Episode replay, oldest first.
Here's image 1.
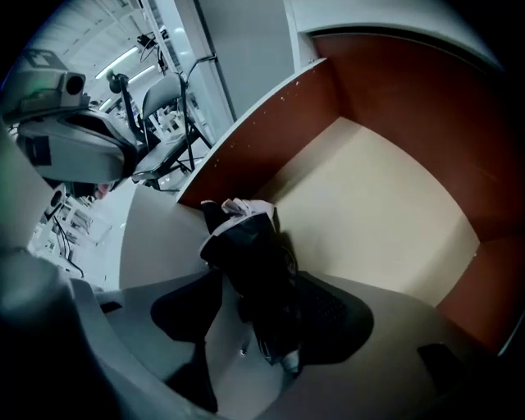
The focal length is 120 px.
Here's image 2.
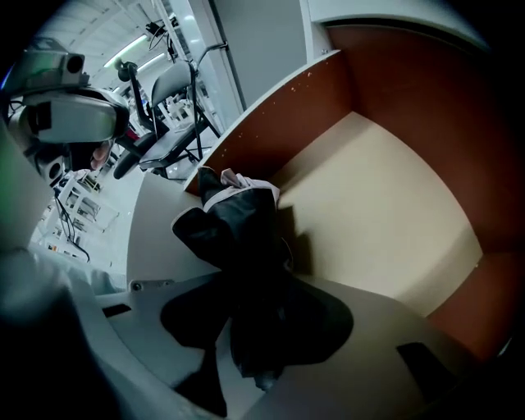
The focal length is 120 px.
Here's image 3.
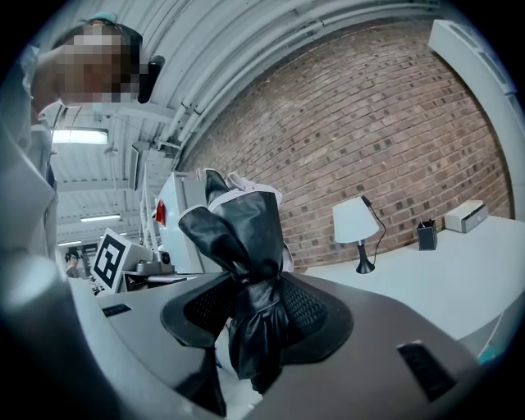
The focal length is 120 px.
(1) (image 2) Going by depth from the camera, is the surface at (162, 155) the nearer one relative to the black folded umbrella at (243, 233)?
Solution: no
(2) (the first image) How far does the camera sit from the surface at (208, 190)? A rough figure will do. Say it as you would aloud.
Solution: one hundred sixty-five millimetres
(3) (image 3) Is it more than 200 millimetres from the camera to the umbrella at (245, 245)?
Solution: no
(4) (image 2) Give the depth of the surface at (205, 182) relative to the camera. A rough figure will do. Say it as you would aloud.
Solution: one hundred fourteen millimetres
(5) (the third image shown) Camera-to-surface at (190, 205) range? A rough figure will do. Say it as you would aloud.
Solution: five hundred ninety-four millimetres
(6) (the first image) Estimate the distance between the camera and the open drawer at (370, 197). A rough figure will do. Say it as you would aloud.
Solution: one hundred fourteen millimetres
